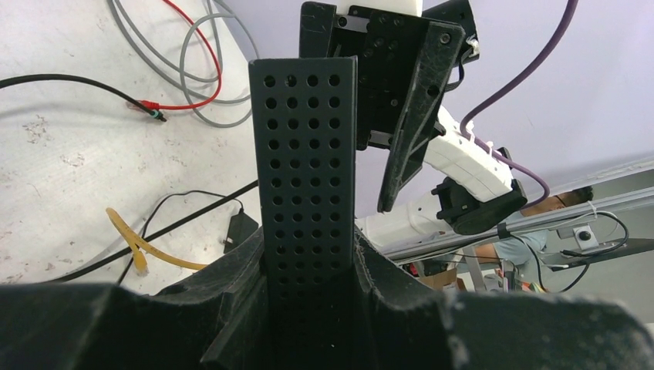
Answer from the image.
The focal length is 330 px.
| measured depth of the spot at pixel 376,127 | 25.5 centimeters |
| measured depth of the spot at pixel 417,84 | 20.9 centimeters |
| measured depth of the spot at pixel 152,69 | 55.7 centimeters |
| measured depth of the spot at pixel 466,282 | 96.8 centimeters |
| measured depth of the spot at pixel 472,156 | 41.3 centimeters |
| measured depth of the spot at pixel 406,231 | 60.3 centimeters |
